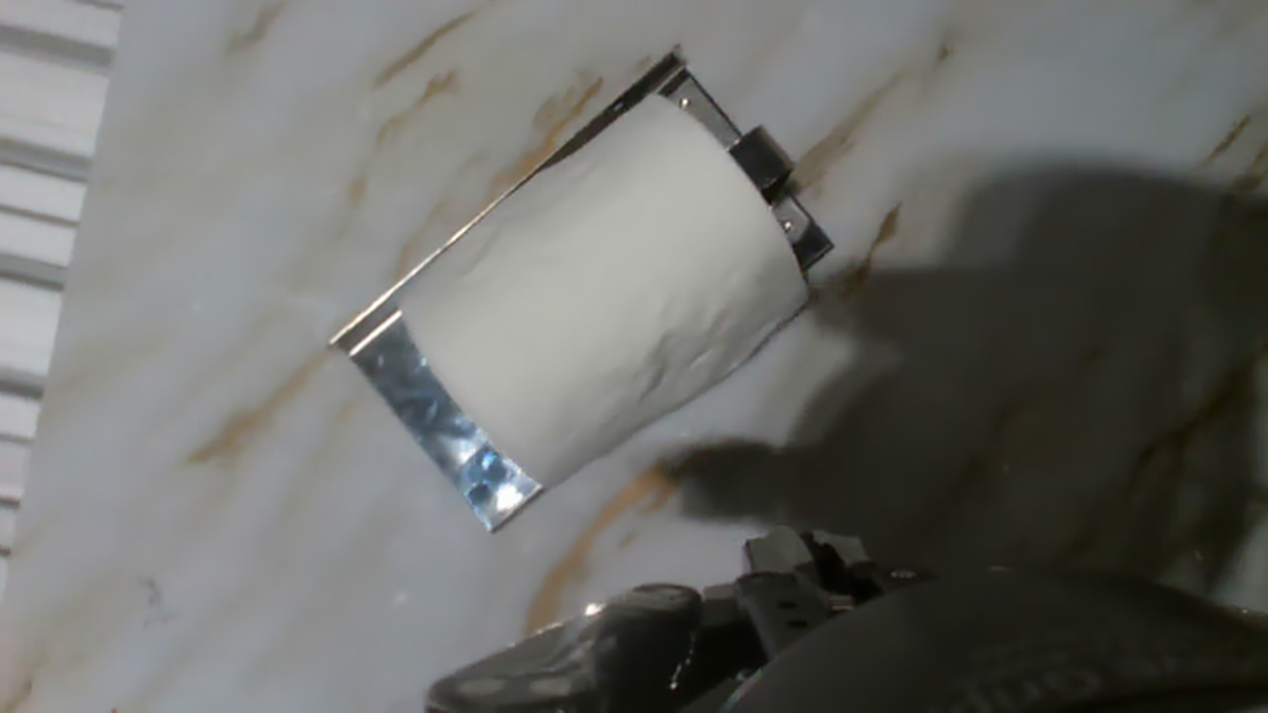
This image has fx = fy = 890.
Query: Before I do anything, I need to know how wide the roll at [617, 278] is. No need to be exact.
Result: 11cm
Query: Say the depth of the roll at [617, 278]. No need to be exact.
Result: 26cm
